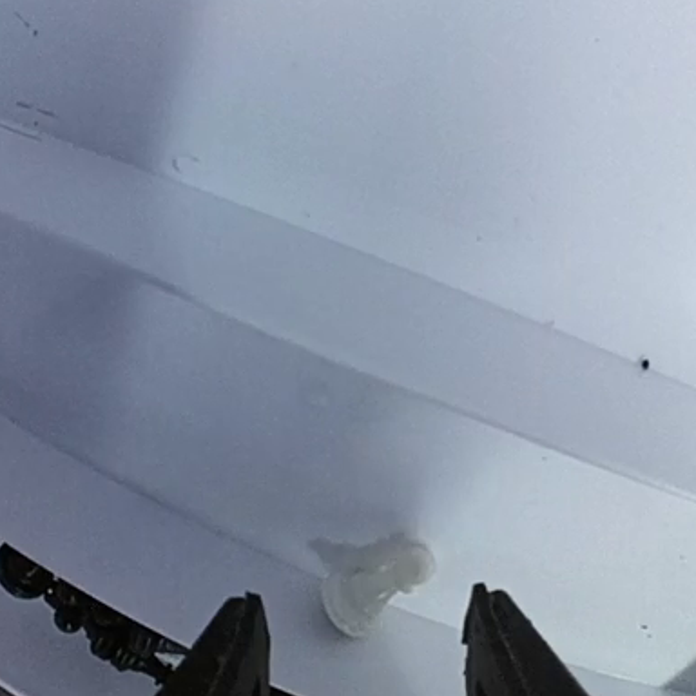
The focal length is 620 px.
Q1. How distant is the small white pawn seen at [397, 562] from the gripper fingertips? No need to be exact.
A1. 0.03 meters

